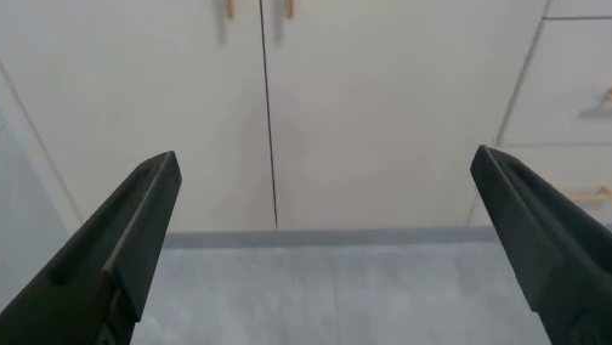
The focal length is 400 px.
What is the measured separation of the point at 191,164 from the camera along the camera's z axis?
701mm

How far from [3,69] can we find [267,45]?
394mm

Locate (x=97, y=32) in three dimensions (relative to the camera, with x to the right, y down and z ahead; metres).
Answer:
(-0.292, -0.196, 0.540)

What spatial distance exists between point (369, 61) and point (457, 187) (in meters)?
0.331

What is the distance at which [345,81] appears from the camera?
2.009 ft

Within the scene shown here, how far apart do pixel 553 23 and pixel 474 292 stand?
54.2cm

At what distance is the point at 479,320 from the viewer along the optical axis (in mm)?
784

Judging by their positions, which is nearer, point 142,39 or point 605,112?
point 142,39

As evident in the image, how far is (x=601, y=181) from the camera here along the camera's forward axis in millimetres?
780

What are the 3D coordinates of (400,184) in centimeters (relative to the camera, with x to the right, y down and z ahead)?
(17.9, 2.2, 75.5)

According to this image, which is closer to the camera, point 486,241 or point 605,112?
point 605,112

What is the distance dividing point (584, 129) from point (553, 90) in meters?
0.119

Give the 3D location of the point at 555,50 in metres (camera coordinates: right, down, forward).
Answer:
(0.376, -0.184, 0.595)

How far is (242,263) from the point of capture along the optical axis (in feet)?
2.981

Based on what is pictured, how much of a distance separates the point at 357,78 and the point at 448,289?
1.693 ft

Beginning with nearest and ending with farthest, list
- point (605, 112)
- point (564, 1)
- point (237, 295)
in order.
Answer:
point (564, 1)
point (605, 112)
point (237, 295)

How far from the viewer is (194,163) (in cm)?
69.9

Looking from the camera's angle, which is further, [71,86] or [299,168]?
[299,168]

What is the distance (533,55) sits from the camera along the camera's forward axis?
1.959 feet

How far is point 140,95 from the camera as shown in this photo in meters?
0.606

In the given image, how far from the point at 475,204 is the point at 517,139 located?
0.165m

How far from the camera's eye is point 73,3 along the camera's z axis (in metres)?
0.513

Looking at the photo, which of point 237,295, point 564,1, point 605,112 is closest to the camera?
point 564,1
